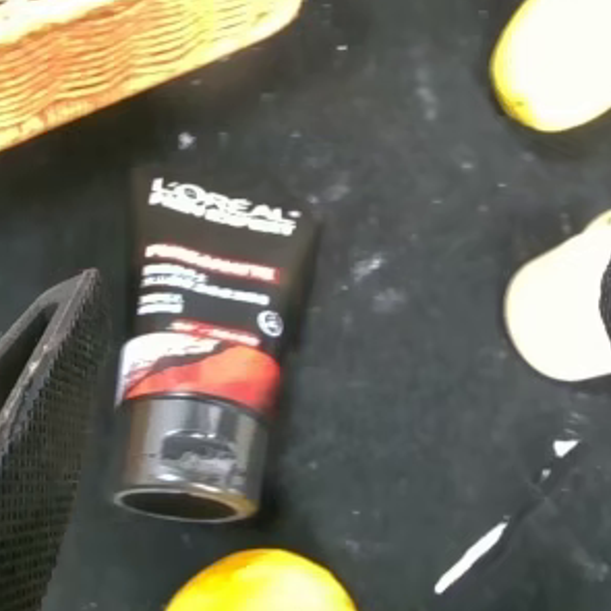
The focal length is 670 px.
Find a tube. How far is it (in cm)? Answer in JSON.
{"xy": [222, 247], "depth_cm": 24.2}
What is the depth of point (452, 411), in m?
0.27
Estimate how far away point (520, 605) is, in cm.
26.0
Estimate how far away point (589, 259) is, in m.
0.27
